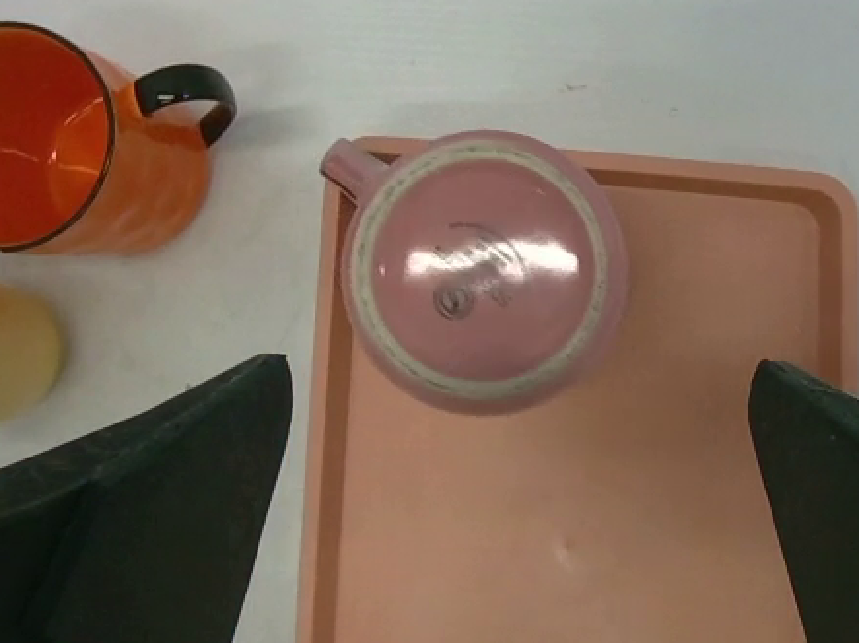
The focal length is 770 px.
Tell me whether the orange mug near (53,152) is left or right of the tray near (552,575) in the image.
left

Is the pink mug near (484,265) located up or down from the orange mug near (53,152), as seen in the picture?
down

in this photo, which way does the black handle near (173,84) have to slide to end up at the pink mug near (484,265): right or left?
right

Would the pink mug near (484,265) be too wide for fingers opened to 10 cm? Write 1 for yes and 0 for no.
0

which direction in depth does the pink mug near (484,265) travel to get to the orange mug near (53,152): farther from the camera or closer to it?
farther

